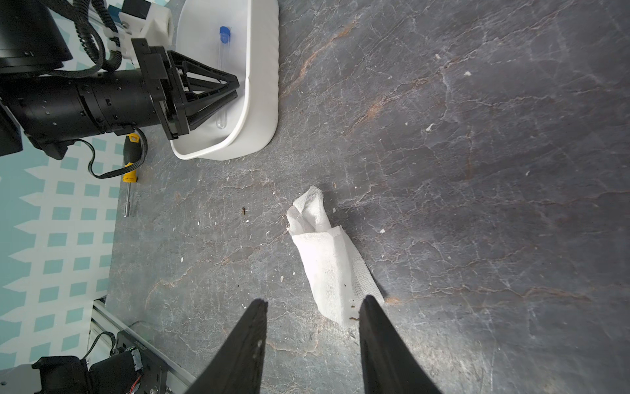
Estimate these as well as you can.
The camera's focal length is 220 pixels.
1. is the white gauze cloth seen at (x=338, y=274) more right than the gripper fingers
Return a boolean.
True
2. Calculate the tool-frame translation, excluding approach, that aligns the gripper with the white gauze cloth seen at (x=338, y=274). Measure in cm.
Right by 2.3 cm, down by 5.4 cm
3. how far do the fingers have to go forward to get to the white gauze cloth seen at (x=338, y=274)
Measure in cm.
7.5 cm
